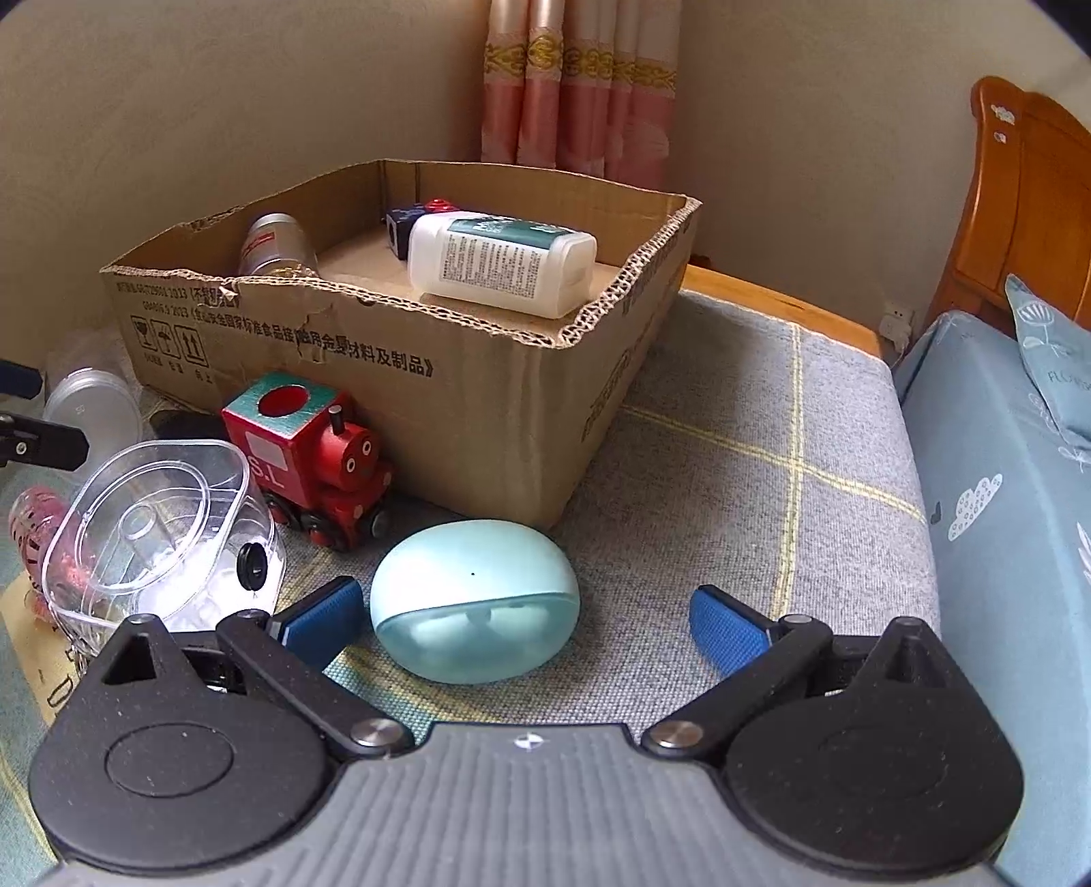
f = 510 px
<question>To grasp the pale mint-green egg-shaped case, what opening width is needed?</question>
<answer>5.2 cm</answer>
